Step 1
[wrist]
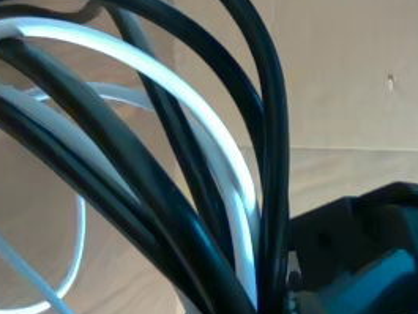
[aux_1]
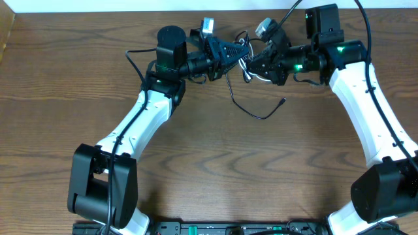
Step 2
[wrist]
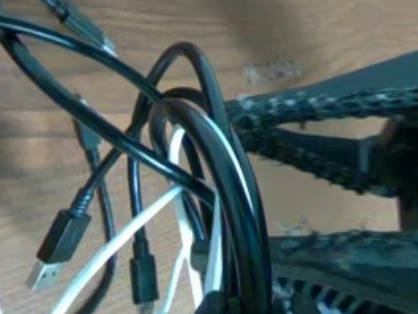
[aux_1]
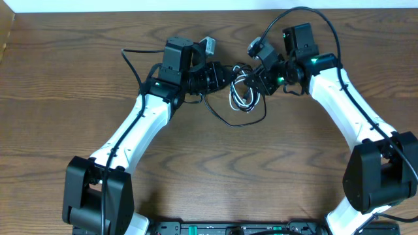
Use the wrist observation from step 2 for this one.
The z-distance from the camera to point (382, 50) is 0.616 metres.
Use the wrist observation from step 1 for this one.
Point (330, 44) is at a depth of 0.812 metres.
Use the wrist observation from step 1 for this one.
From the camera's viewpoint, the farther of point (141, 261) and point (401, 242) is point (141, 261).
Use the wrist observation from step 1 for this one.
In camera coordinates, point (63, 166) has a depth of 0.087 metres.
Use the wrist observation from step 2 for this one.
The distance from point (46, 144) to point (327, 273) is 0.197 metres.
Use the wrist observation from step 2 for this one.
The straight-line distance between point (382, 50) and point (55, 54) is 0.451 metres.
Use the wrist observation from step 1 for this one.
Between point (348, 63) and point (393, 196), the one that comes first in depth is point (393, 196).
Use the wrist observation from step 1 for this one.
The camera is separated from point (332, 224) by 0.164 metres.
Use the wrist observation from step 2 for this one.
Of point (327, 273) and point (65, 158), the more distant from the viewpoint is point (65, 158).
